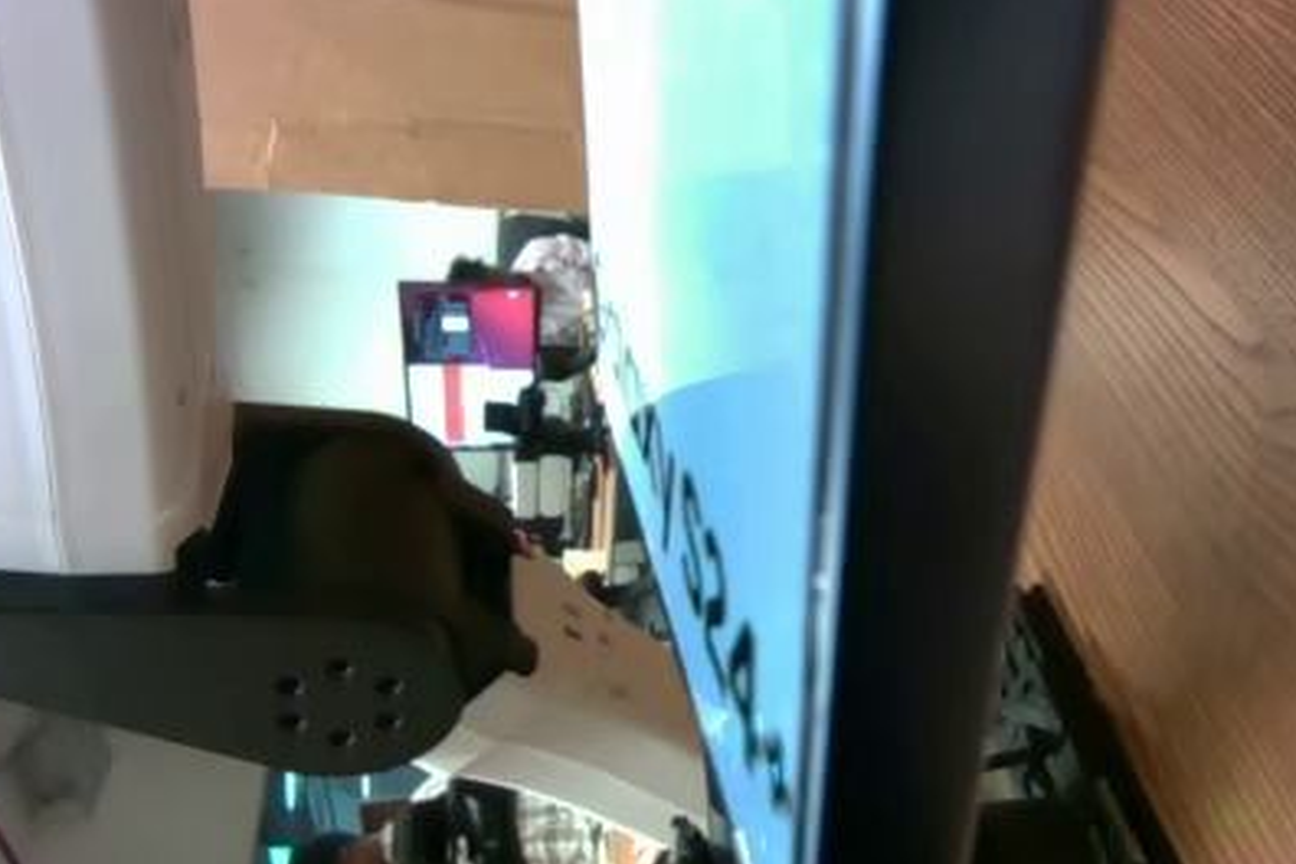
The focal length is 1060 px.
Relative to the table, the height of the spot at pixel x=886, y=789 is 0.284 m.
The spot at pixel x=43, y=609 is 0.395 m above the table.
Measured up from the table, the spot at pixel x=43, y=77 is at 0.374 m.
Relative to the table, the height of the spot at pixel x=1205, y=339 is 0.000 m.
